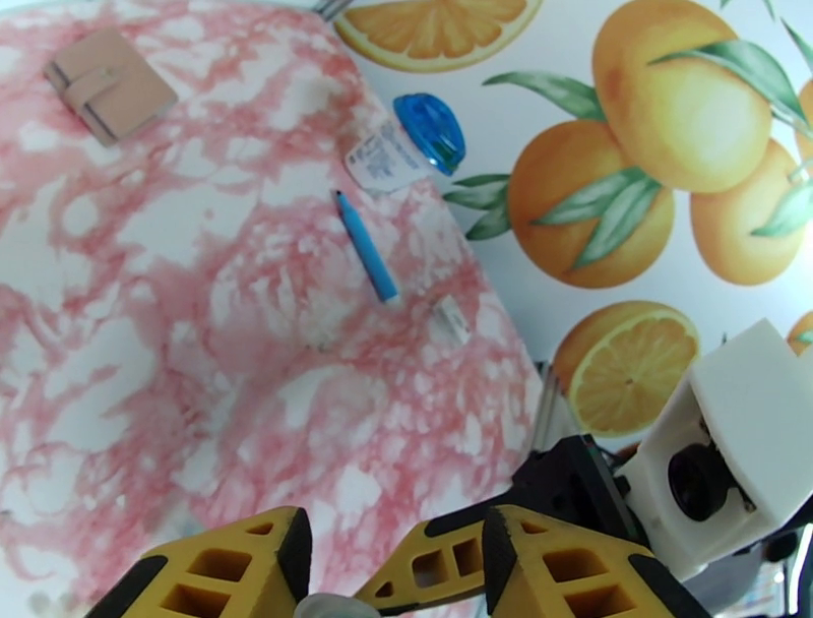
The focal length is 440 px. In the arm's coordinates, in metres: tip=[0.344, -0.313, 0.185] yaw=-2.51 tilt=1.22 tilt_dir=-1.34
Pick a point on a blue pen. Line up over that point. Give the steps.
Blue pen: pixel (371, 258)
Spot straight below the gripper: (408, 526)
Error right in the image ~ 0.137 m, after correcting for the viewing angle (in raw pixels, the point is left of the landing spot)
Error up in the image ~ 0.257 m
Image right, in the arm's axes = (cos(yaw), sin(yaw)) = (cos(-2.51), sin(-2.51)) = (-0.807, -0.590)
Image up, in the arm's axes = (-sin(yaw), cos(yaw)) = (0.590, -0.807)
Move = error right * image right + error up * image up = 0.137 * (-0.807, -0.590) + 0.257 * (0.590, -0.807) = (0.041, -0.288) m
Goal = tip + move = (0.344, -0.313) + (0.041, -0.288) = (0.385, -0.601) m
Length of the move = sqrt(0.041**2 + (-0.288)**2) = 0.291 m
Lined up already (within 0.02 m)? 0.291 >= 0.02, so no
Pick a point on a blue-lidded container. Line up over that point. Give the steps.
Blue-lidded container: pixel (401, 152)
Spot straight below the gripper: (408, 526)
Error right in the image ~ 0.113 m
Error up in the image ~ 0.344 m
Image right, in the arm's axes = (cos(yaw), sin(yaw)) = (cos(-2.51), sin(-2.51)) = (-0.807, -0.590)
Image up, in the arm's axes = (-sin(yaw), cos(yaw)) = (0.590, -0.807)
Move = error right * image right + error up * image up = 0.113 * (-0.807, -0.590) + 0.344 * (0.590, -0.807) = (0.112, -0.344) m
Goal = tip + move = (0.344, -0.313) + (0.112, -0.344) = (0.456, -0.657) m
Length of the move = sqrt(0.112**2 + (-0.344)**2) = 0.362 m
Lined up already (within 0.02 m)? 0.362 >= 0.02, so no
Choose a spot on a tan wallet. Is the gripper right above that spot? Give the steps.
Tan wallet: pixel (100, 75)
Spot straight below the gripper: (408, 526)
Error right in the image ~ -0.160 m
Error up in the image ~ 0.250 m
Image right, in the arm's axes = (cos(yaw), sin(yaw)) = (cos(-2.51), sin(-2.51)) = (-0.807, -0.590)
Image up, in the arm's axes = (-sin(yaw), cos(yaw)) = (0.590, -0.807)
Move = error right * image right + error up * image up = -0.160 * (-0.807, -0.590) + 0.250 * (0.590, -0.807) = (0.277, -0.107) m
Goal = tip + move = (0.344, -0.313) + (0.277, -0.107) = (0.621, -0.420) m
Length of the move = sqrt(0.277**2 + (-0.107)**2) = 0.297 m
Lined up (within 0.02 m)? 0.297 >= 0.02, so no
